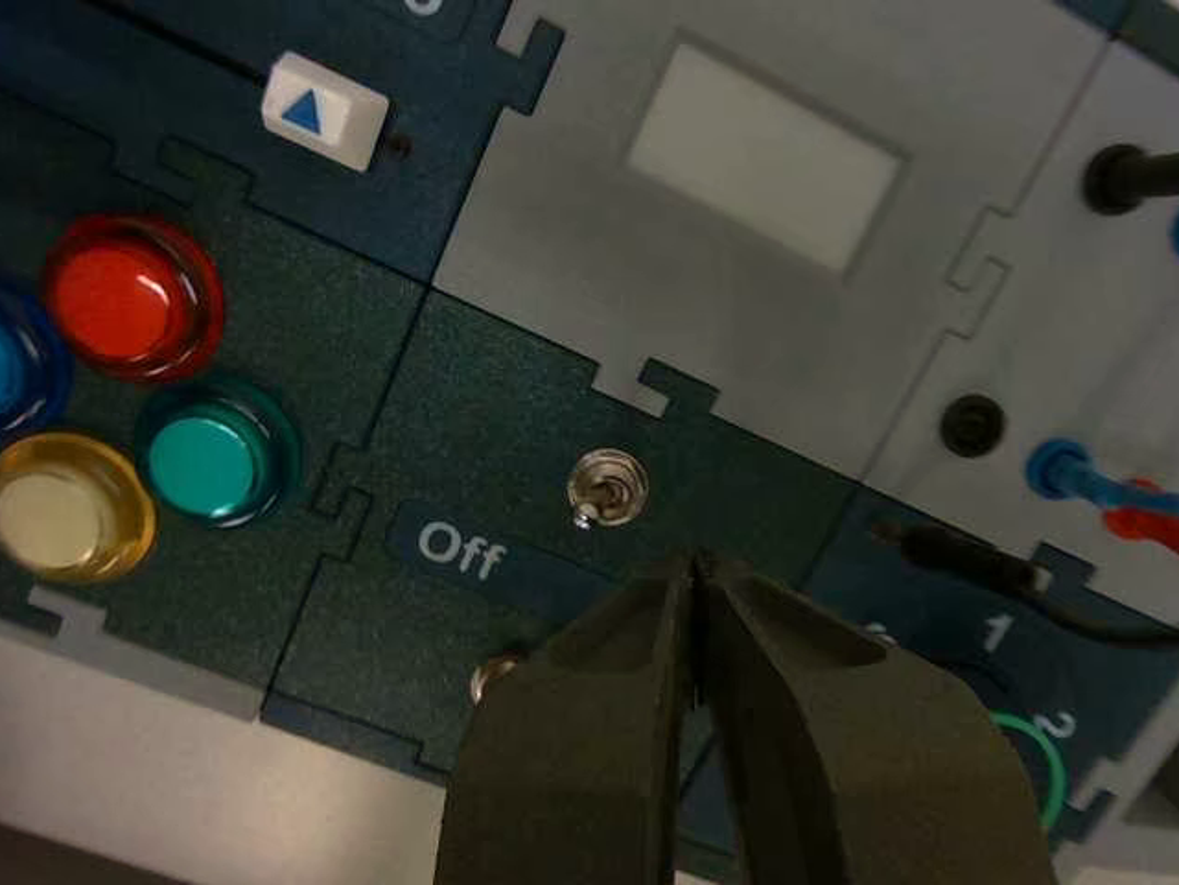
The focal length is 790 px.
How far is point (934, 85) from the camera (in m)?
0.155
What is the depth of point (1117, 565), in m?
0.185
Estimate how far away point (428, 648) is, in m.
0.181
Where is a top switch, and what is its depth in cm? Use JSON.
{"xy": [321, 109], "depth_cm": 13.5}
